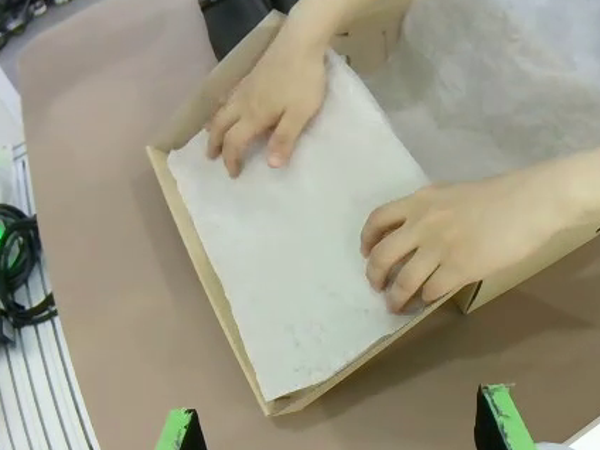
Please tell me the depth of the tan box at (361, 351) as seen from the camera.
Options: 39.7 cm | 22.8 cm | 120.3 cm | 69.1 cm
39.7 cm
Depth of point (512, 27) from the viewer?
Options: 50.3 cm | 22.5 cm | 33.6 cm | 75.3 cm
50.3 cm
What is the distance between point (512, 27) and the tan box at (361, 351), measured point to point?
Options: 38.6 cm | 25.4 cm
38.6 cm
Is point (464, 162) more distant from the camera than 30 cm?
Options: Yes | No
Yes
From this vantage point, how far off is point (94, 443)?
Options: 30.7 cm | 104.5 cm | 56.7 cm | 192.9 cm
56.7 cm
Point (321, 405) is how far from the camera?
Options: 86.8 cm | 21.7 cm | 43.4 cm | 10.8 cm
43.4 cm
